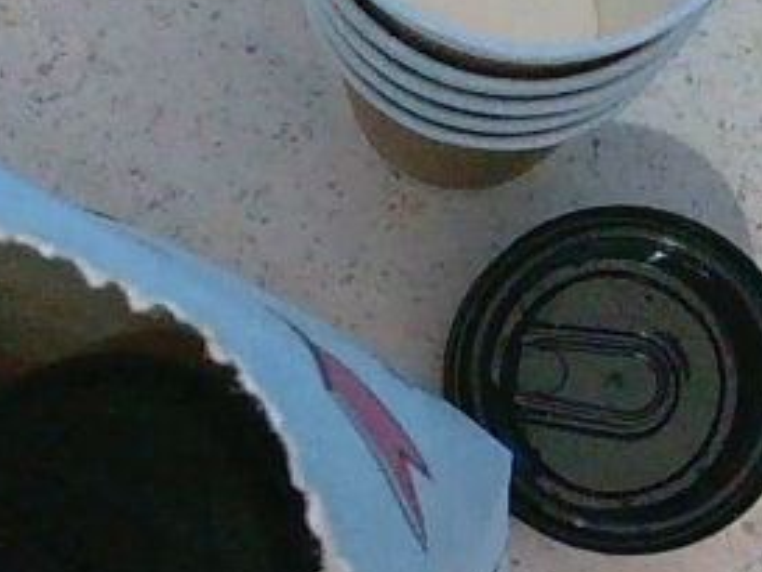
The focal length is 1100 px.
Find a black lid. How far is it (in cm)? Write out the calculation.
Pixel: (621, 350)
Edges: (544, 224), (716, 531)
Size in pixels = sqrt((716 - 544)^2 + (531 - 224)^2) = 352 px
Actual size ≈ 8.9 cm
Depth = focal length * actual size / size in pixels = 1100 * 8.9 / 352 = 27.8 cm
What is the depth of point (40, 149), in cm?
32.6
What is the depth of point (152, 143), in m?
0.329
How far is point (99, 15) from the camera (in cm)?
33.4
